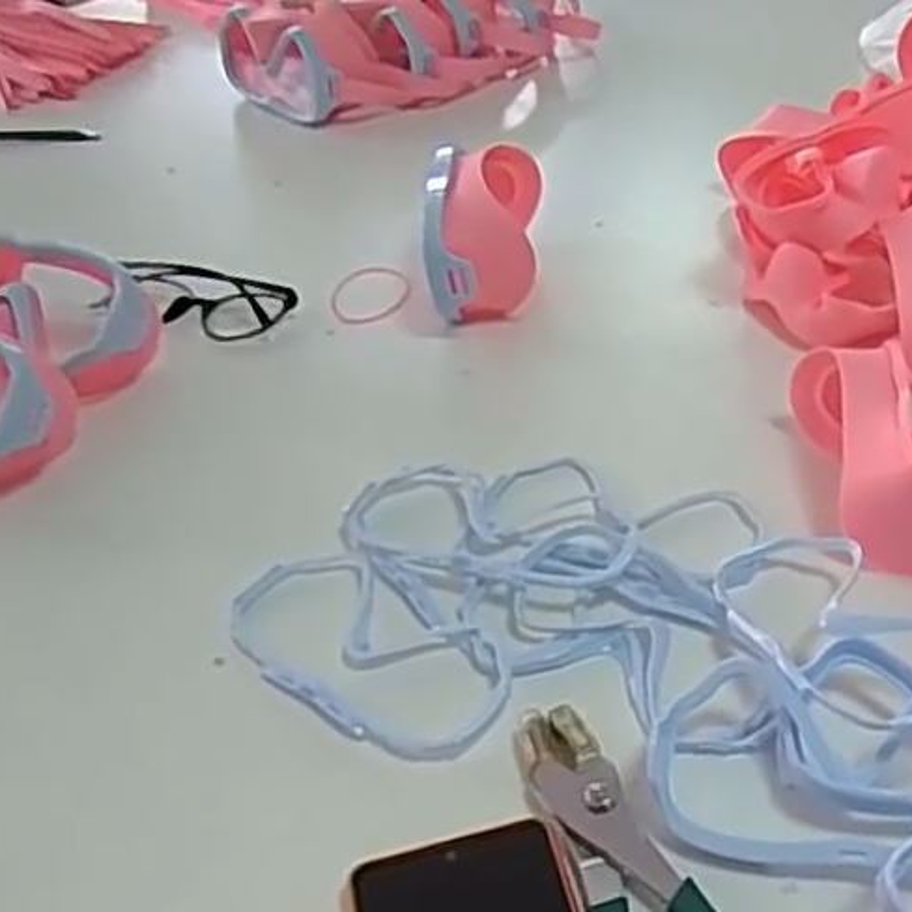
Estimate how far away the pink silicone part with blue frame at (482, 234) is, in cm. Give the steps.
Edge pixels: (486, 147), (477, 323)
Real size ≈ 11.3 cm
Size in pixels = √((486 - 477)² + (323 - 147)²) = 176 px
Focal length ≈ 1190 px
Distance = focal length × real size / size in pixels = 1190 × 11.3 / 176 = 76.4 cm
